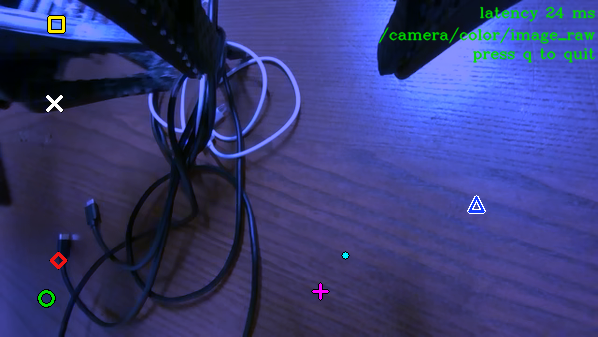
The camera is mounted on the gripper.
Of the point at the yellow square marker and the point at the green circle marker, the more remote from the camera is the point at the green circle marker.
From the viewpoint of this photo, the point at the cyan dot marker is 19.8 cm away.
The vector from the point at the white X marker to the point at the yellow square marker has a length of 6.0 cm.
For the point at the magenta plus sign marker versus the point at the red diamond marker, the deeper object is the point at the red diamond marker.
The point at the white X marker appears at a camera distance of 16.6 cm.
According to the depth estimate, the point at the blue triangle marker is 17.5 cm from the camera.
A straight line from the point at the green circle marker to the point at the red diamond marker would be 3.7 cm long.
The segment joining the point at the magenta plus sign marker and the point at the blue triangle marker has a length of 11.0 cm.
